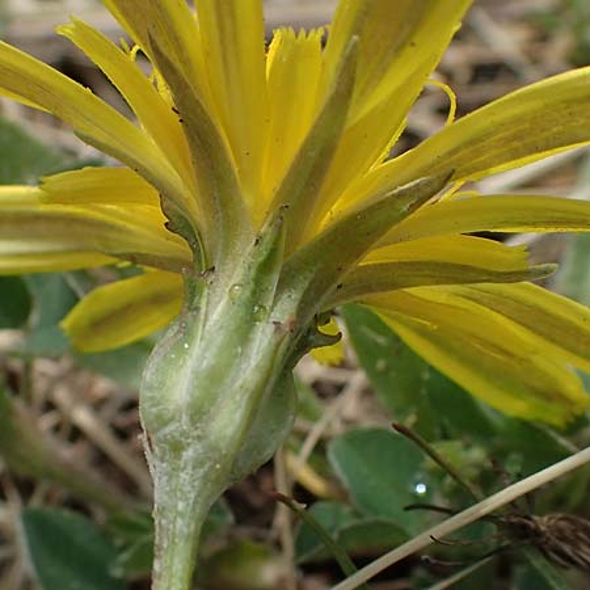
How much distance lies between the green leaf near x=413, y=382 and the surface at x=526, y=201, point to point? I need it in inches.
1.1 in
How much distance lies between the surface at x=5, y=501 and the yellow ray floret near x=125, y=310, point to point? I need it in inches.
1.3 in
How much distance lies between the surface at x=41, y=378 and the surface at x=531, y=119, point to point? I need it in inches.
2.7 in
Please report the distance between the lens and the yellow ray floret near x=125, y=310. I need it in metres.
0.109 m
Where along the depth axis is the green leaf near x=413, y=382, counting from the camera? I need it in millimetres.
118 mm
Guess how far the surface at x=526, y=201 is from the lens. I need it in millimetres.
92 mm
